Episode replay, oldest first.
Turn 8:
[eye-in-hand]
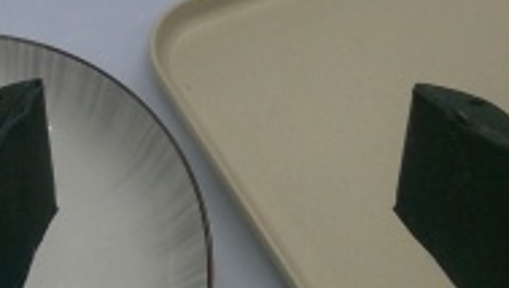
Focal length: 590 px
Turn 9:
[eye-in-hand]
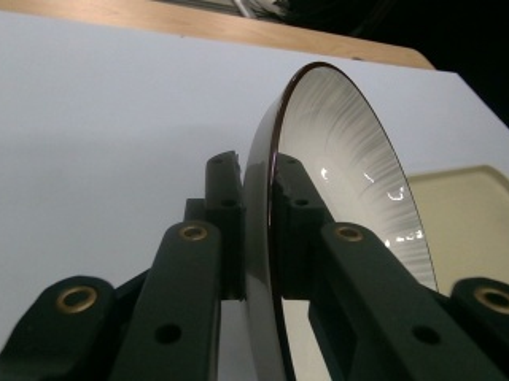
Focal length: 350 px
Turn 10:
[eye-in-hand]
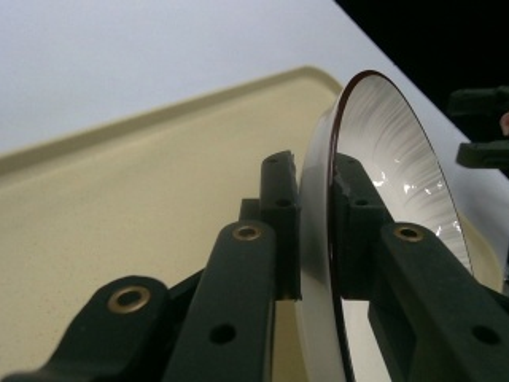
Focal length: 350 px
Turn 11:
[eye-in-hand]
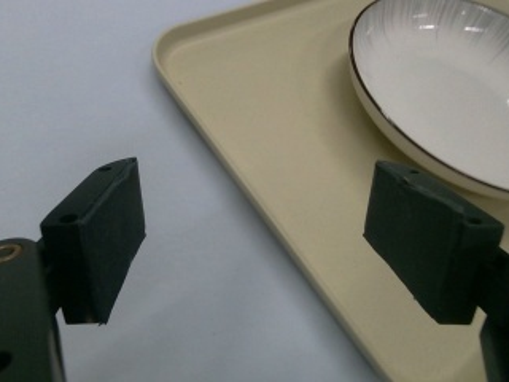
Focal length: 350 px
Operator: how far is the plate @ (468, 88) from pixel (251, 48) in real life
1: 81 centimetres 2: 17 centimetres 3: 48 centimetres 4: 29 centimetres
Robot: 2: 17 centimetres
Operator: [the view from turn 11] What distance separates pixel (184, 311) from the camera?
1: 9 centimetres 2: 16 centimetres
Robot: 2: 16 centimetres
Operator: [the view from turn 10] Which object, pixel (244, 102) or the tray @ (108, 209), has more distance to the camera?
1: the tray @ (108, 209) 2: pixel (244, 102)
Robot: 2: pixel (244, 102)
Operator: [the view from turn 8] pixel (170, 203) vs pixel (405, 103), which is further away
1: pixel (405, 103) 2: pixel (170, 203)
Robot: 1: pixel (405, 103)
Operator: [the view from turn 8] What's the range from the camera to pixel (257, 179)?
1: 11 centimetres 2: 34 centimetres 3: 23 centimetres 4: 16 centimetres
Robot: 3: 23 centimetres
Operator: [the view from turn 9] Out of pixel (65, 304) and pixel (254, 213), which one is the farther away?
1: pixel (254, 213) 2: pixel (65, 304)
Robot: 1: pixel (254, 213)
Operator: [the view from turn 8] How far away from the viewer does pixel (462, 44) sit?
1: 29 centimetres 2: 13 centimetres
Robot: 1: 29 centimetres
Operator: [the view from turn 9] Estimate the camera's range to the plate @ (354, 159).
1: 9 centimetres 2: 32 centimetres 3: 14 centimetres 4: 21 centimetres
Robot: 4: 21 centimetres
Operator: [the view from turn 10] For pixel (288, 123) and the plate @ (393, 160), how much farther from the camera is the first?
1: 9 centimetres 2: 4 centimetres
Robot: 1: 9 centimetres
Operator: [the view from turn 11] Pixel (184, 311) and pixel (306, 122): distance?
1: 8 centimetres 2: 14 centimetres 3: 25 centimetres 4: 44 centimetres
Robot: 2: 14 centimetres
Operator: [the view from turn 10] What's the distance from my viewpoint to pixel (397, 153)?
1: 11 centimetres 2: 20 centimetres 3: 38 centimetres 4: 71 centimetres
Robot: 2: 20 centimetres
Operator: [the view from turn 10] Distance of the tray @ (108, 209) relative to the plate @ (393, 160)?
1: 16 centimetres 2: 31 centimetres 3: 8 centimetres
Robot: 1: 16 centimetres
